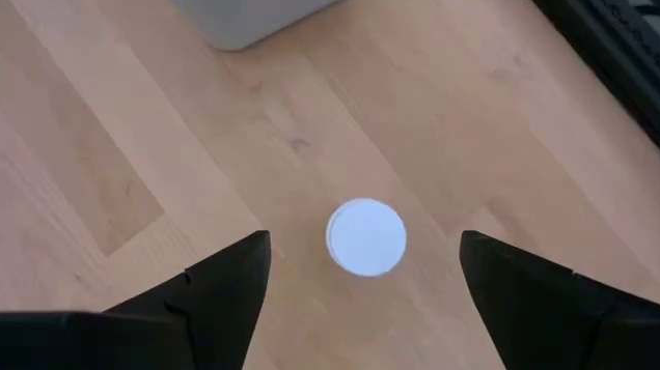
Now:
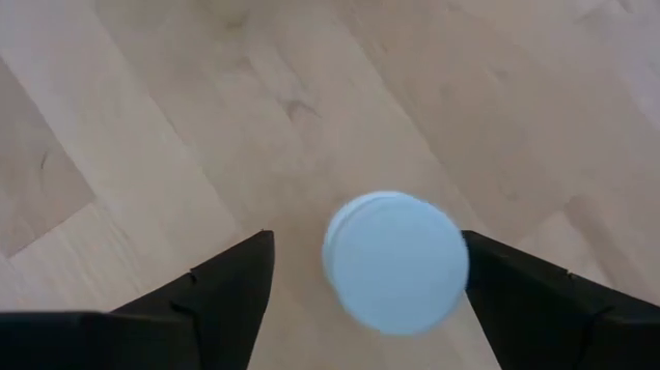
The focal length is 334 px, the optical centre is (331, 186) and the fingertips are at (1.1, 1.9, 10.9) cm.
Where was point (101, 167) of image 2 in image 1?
[167, 191]
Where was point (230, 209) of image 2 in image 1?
[257, 217]
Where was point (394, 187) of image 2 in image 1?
[370, 195]
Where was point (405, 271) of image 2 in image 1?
[368, 240]
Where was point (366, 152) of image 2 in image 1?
[349, 172]
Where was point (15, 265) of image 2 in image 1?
[111, 261]
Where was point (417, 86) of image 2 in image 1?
[382, 126]
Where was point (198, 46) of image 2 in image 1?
[229, 105]
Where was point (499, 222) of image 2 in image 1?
[443, 216]
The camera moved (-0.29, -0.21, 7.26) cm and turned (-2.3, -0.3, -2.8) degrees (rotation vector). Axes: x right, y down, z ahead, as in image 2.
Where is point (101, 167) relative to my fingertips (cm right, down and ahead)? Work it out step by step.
In image 1: (167, 191)
Lens distortion: small
Corrected for the turn = (167, 191) rotated by (2.3, 0.3, 2.8) degrees = (169, 170)
Parallax in x = 169 − 101 = 68 px
Pixels from centre = 169 − 331 = -162 px
Depth = (focal length × move right − pixels from centre × move ahead) / parallax = (334 × (-0.29) − (-162) × 7.26) / 68 = (-96.86 − (-1176.12)) / 68 = 1079.26 / 68 = 15.9 cm
Right of the camera ≈ -11.1 cm
Down from the camera ≈ -0.9 cm
From the fingertips = (right, down, depth) − fingertips = (-11.1, -0.9, 15.9) − (1.1, 1.9, 10.9) = (-12.2, -2.8, 5.0) cm
Between the fingers? no
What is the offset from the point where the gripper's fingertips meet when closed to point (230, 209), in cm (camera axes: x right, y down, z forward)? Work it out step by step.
In image 1: (257, 217)
Lens distortion: small
Corrected for the turn = (257, 217) rotated by (2.3, 0.3, 2.8) degrees = (258, 200)
Parallax in x = 258 − 230 = 28 px
Pixels from centre = 258 − 331 = -73 px
Depth = (focal length × move right − pixels from centre × move ahead) / parallax = (334 × (-0.29) − (-73) × 7.26) / 28 = (-96.86 − (-529.98)) / 28 = 433.12 / 28 = 15.5 cm
Right of the camera = (x − centre x) × depth / focal length = (230 − 331) × 15.5 / 334 = -4.7 cm
Down from the camera = (y − centre y) × depth / focal length = (209 − 186) × 15.5 / 334 = 1.1 cm
From the fingertips = (right, down, depth) − fingertips = (-4.7, 1.1, 15.5) − (1.1, 1.9, 10.9) = (-5.8, -0.8, 4.6) cm
Between the fingers? no
